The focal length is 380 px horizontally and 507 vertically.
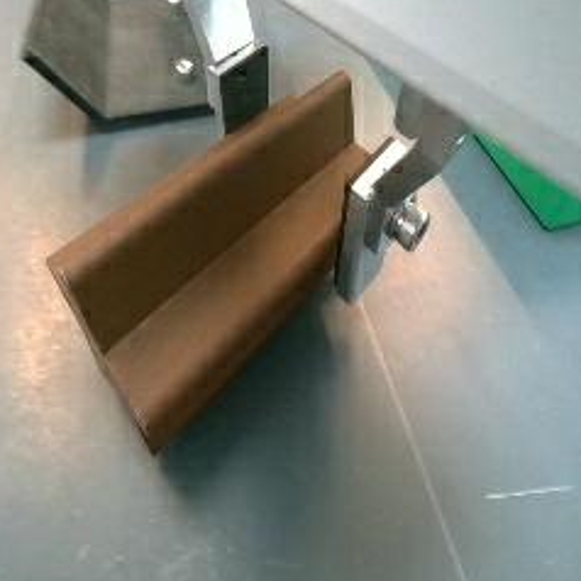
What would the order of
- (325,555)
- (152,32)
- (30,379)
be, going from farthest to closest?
(152,32)
(30,379)
(325,555)

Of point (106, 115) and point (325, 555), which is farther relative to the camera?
point (106, 115)

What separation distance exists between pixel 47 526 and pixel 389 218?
12.5 cm

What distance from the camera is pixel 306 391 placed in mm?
136

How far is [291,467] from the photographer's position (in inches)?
4.83

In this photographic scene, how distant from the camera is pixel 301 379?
0.14m

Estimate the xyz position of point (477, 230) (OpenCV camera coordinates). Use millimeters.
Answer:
(88, -21, 182)

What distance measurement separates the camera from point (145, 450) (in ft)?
0.40

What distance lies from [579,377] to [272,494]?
12.0cm

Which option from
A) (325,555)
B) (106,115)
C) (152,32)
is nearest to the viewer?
(325,555)

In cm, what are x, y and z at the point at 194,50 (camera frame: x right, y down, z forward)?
(-6.1, -11.5, 23.9)

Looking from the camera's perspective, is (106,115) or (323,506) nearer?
(323,506)

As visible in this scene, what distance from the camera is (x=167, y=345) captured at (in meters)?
0.12

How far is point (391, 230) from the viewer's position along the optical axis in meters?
0.12

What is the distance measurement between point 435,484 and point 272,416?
5.5 centimetres

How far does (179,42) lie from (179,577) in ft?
0.76

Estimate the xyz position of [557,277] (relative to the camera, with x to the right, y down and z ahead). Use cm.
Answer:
(11.8, -0.4, 17.0)

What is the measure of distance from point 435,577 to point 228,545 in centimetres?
6.0

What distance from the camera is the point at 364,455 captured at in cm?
12.6

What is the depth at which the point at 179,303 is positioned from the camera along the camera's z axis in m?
0.12

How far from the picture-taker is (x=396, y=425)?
132 millimetres

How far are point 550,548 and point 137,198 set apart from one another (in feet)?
0.49
